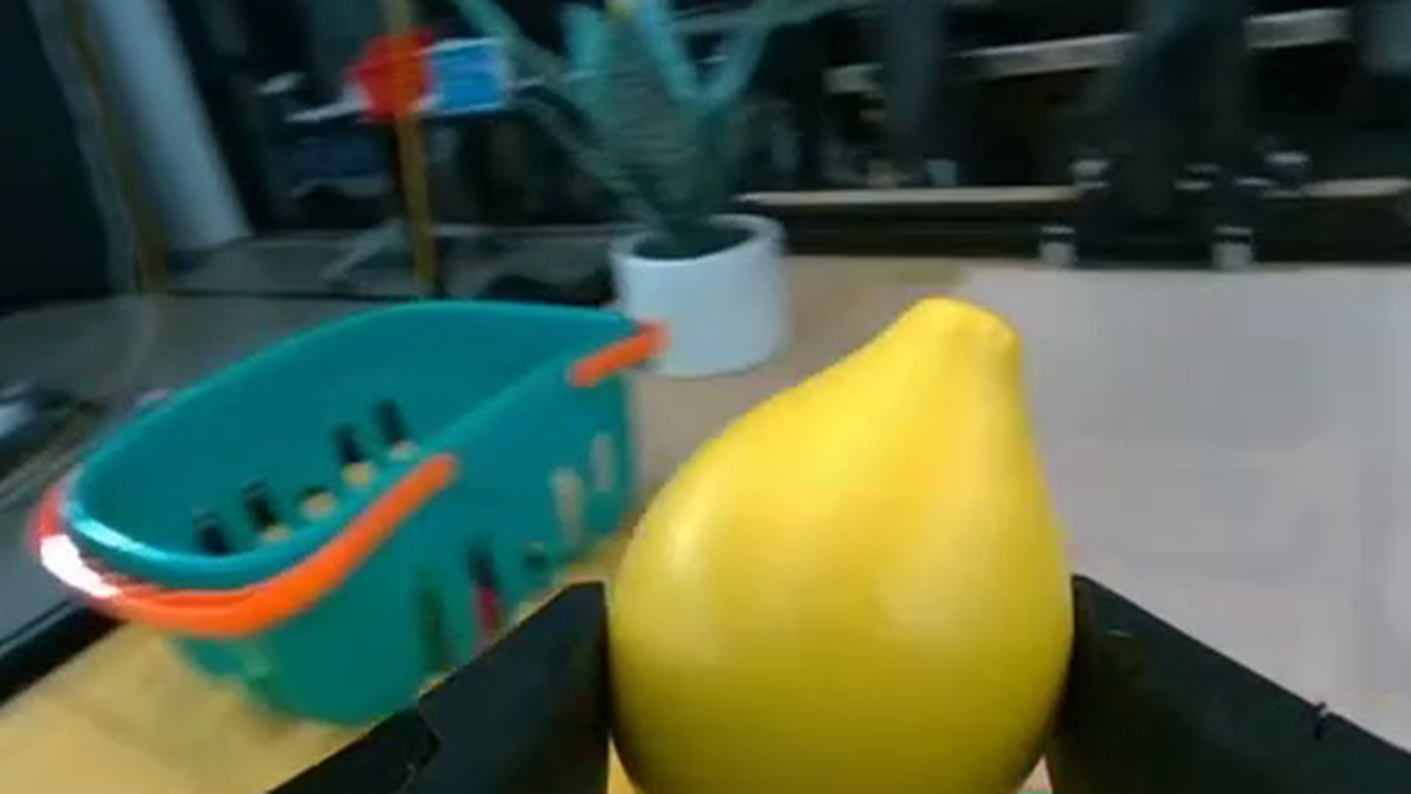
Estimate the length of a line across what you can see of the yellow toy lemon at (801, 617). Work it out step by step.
Physical size ≈ 4.2 cm
Edge pixels: (611, 659), (1063, 561)
Apparent size = sqrt((1063 - 611)^2 + (659 - 561)^2) = 463 px
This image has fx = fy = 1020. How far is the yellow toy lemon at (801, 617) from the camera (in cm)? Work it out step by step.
Distance from the camera = focal length * physical size / apparent size = 1020 * 4.2 / 463 = 9.3 cm
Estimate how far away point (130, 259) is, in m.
4.077
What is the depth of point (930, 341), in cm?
9.4
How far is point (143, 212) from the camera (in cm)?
410.2
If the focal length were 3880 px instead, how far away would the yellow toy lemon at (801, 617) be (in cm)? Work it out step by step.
Distance from the camera = focal length * physical size / apparent size = 3880 * 4.2 / 463 = 35.2 cm
